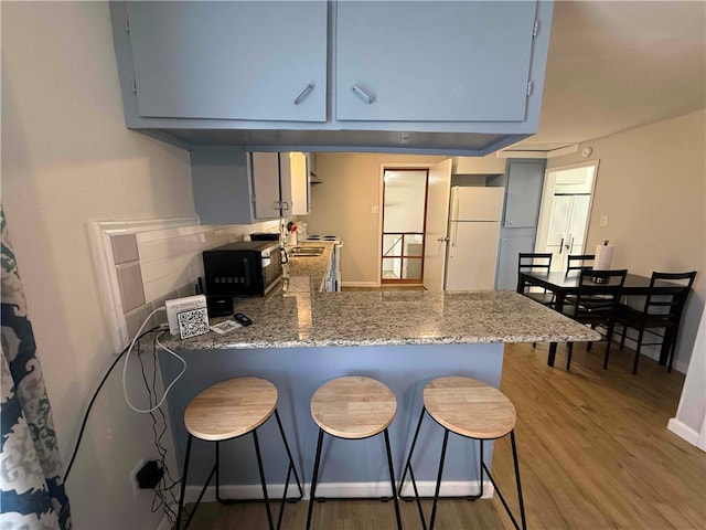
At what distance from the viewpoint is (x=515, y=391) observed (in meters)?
2.29

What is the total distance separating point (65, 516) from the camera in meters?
0.70

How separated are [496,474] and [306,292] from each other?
1.51m

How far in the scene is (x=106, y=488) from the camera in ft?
3.18

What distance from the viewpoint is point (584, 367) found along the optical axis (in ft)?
8.68

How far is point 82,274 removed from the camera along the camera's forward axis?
88 centimetres

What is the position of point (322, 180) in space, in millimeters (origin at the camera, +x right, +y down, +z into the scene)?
(-519, -1442, 4812)

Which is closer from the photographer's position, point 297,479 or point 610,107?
point 297,479

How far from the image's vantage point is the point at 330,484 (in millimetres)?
1444

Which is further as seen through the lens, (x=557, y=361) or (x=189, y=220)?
(x=557, y=361)

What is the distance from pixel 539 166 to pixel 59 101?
5250mm

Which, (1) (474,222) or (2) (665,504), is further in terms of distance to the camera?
(1) (474,222)

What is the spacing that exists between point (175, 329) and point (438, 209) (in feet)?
13.3

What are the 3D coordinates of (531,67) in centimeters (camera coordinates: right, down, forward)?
(66, -73, 105)

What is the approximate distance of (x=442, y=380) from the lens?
1229mm

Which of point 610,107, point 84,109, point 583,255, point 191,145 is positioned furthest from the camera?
point 583,255

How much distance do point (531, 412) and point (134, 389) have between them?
8.01 feet

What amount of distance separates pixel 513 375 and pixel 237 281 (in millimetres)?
2439

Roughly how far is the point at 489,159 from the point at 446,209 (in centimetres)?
108

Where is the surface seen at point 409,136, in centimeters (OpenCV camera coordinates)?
(25, -57, 126)

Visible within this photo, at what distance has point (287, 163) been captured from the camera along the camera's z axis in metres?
2.17

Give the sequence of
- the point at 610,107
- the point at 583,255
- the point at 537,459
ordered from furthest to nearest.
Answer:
the point at 583,255
the point at 610,107
the point at 537,459

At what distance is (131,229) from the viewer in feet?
3.43
